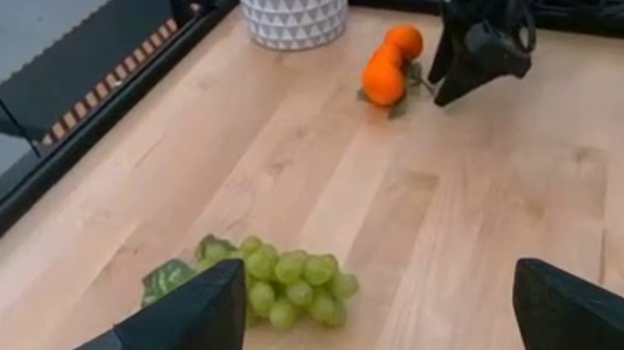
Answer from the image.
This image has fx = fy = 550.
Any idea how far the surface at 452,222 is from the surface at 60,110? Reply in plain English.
approx 200.4 centimetres
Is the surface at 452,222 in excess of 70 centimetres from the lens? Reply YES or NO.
NO
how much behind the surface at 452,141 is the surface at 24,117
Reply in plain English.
Roughly 158.1 centimetres farther from the camera.
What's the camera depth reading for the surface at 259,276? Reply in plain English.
I'd say 38.0 centimetres.
